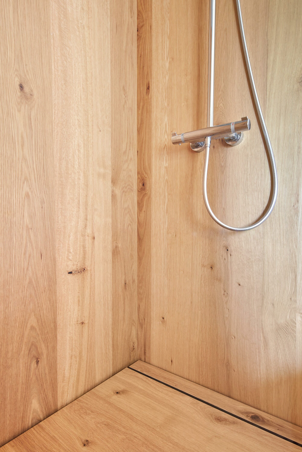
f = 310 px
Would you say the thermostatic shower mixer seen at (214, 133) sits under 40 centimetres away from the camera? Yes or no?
no
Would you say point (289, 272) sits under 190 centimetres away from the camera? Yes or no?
yes
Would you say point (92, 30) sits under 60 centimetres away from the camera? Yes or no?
no
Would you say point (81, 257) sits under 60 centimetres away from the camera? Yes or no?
no
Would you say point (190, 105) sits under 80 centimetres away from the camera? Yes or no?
no
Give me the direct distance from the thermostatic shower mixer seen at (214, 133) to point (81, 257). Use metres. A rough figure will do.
approx. 0.59 metres
